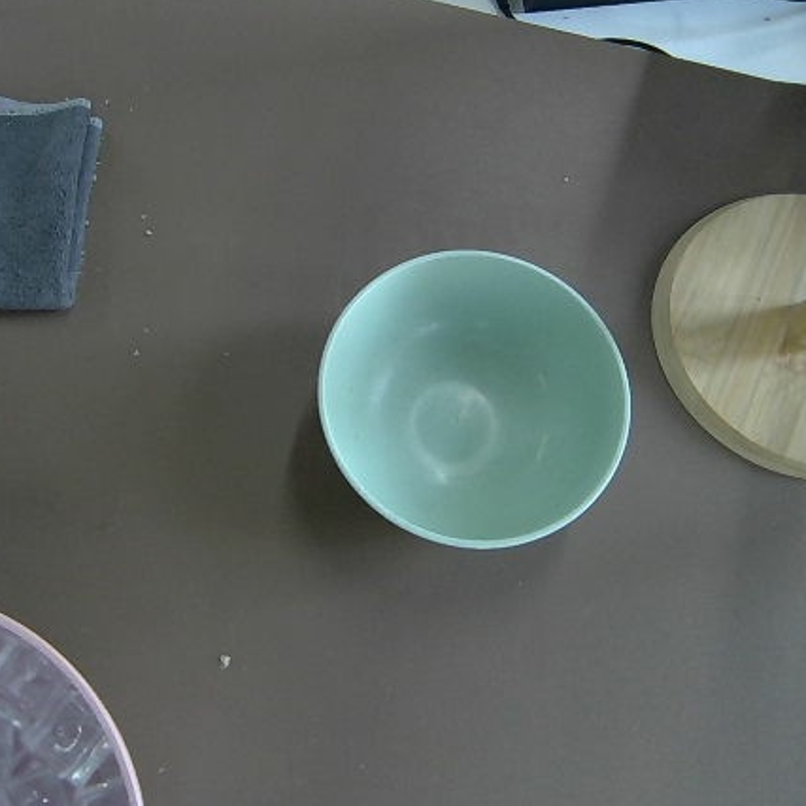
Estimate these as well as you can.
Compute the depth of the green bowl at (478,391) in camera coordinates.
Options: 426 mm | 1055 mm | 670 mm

426 mm

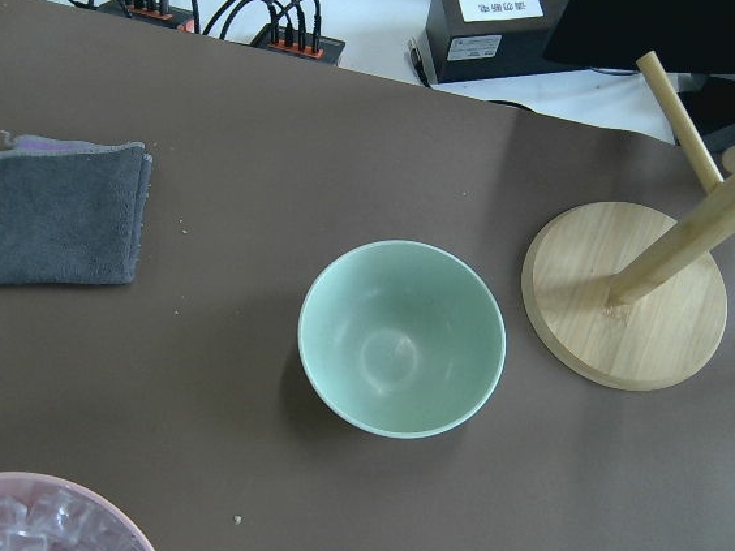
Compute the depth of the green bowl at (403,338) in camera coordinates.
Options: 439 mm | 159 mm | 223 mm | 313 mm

439 mm

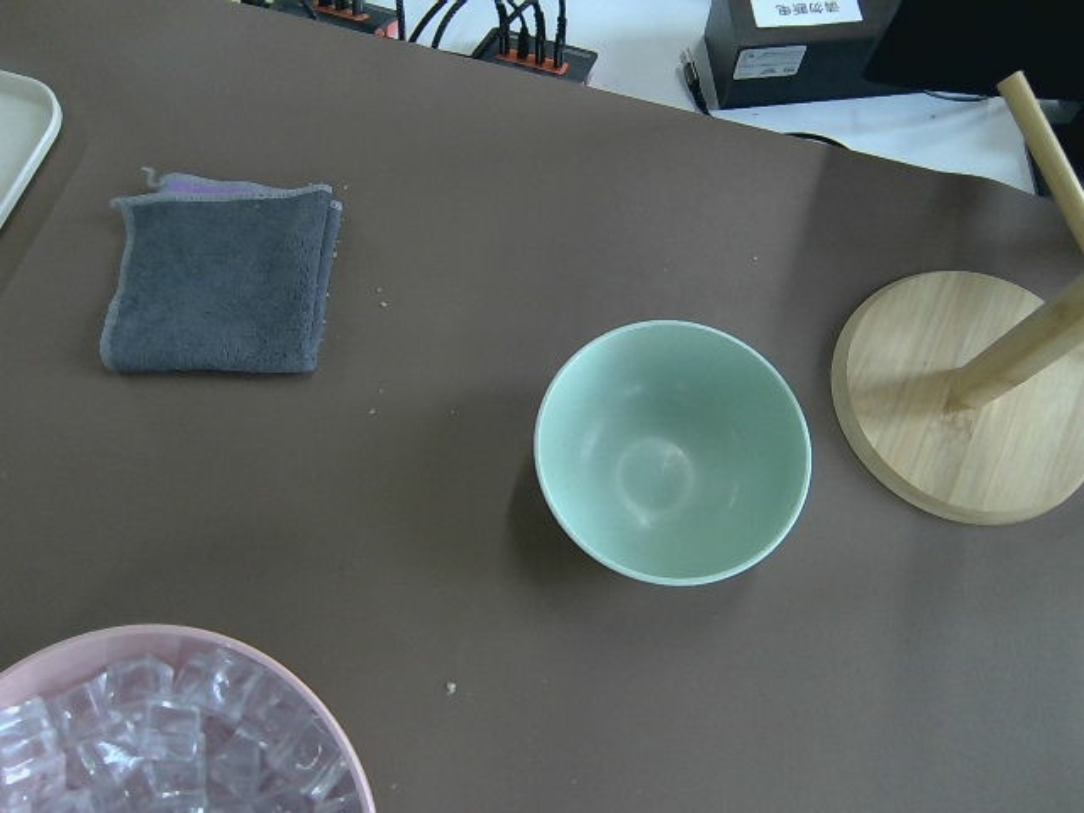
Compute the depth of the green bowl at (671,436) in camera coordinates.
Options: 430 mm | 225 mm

430 mm

